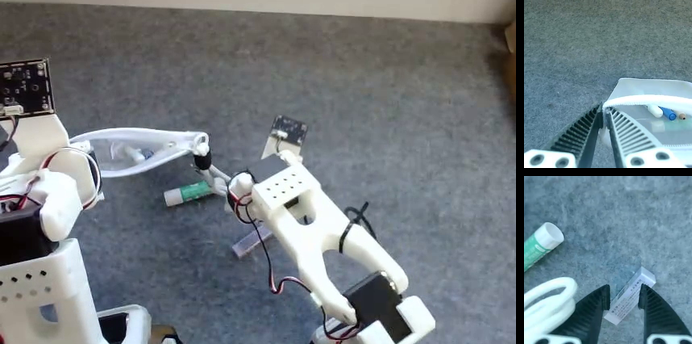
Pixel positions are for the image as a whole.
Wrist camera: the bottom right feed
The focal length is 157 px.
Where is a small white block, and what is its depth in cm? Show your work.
Location: (629, 298)
Opposite edges: (608, 320), (650, 272)
Apparent size = sqrt((650 - 608)^2 + (320 - 272)^2) = 64 px
Physical size ≈ 6.1 cm
Depth = focal length * physical size / apparent size = 157 * 6.1 / 64 = 15.0 cm
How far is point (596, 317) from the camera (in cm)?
9.7
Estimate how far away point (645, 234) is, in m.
0.136
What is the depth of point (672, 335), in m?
0.079
